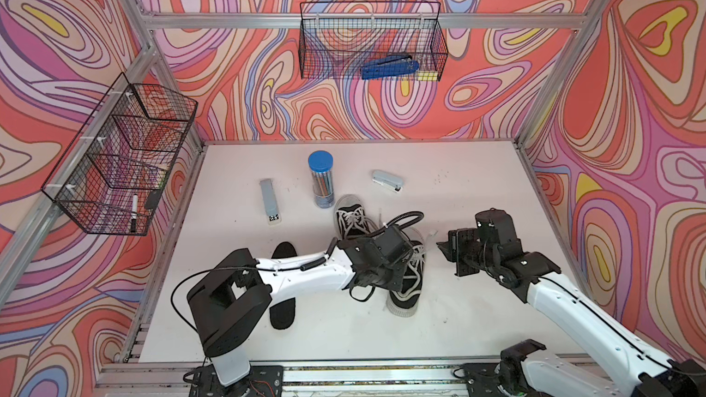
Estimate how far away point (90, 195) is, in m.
0.703
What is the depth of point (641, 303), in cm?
76.6
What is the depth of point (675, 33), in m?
0.681
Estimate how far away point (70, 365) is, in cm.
68.7
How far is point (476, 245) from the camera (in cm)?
71.3
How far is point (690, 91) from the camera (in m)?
0.651
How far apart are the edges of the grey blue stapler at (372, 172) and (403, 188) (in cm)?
11.4
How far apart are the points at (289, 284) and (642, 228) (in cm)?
79.1
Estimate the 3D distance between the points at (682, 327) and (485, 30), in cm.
81.8
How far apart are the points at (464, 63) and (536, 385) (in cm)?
83.4
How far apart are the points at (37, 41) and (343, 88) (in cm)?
74.6
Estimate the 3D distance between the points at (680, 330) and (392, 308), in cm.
57.6
